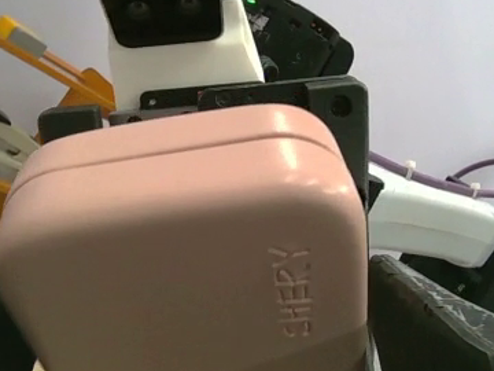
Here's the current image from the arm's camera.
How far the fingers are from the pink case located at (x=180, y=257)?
5.8 cm
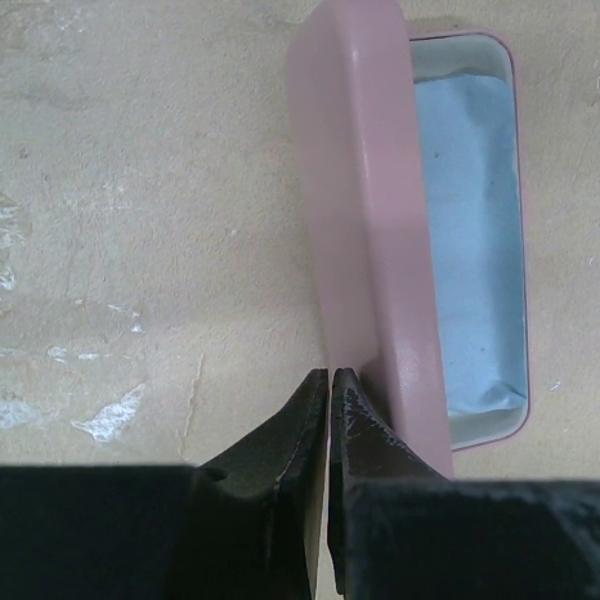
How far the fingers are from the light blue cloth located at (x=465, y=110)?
11.0 cm
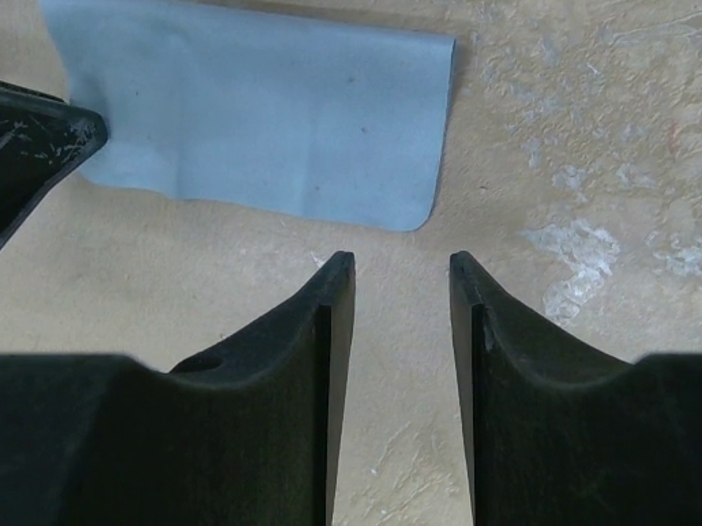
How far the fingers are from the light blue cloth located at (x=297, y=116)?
6.3 cm
